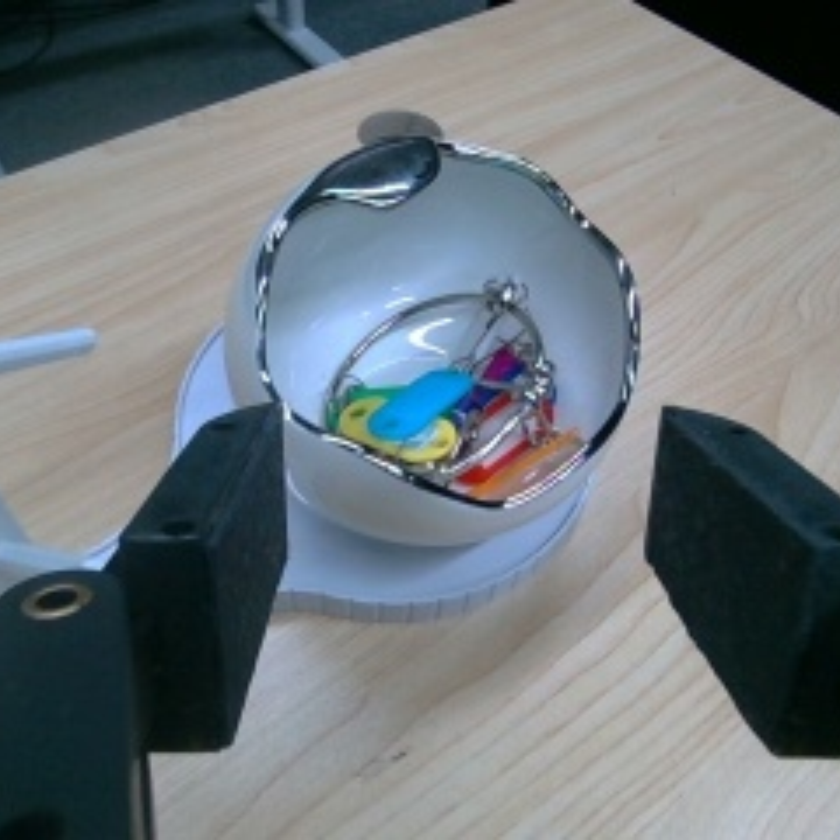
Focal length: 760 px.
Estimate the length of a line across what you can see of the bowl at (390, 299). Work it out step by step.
True size ≈ 13.7 cm
Edge pixels: (340, 524), (523, 158)
Size in the image = √((523 − 340)² + (524 − 158)²) = 409 px
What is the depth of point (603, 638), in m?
0.270
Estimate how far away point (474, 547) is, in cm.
27.2
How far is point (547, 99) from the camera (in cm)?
47.3
